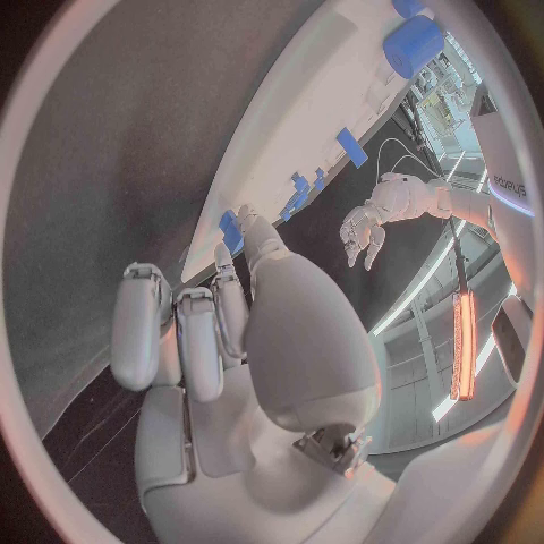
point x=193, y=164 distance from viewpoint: 64 millimeters
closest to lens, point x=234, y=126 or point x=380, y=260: Point x=234, y=126
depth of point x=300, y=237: 1057 millimeters
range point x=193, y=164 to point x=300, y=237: 1041 millimeters
